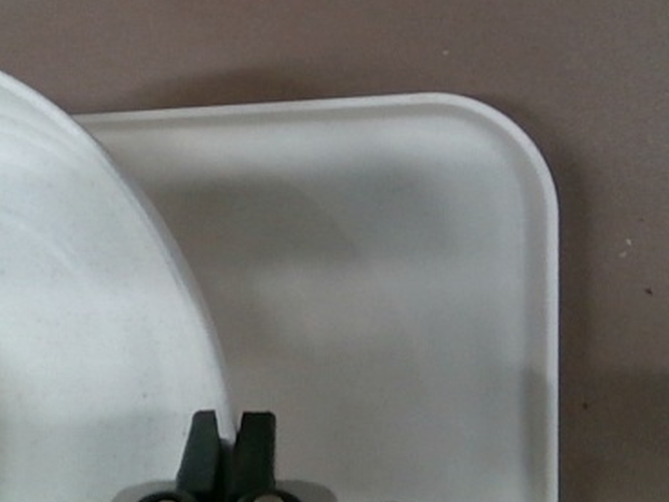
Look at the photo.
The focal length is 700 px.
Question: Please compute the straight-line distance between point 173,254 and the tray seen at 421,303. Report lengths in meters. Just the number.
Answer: 0.086

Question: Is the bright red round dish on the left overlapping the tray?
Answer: The round dish on the left does overlap the tray, but it's white or pale grey, not red.

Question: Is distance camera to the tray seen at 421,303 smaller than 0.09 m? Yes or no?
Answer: no

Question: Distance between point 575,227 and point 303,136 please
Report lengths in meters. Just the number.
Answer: 0.084

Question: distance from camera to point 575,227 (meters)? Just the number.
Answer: 0.200

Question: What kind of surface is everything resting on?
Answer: A plain, brownish flat surface

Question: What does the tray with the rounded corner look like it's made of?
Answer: It looks like it's made of smooth, hard plastic.

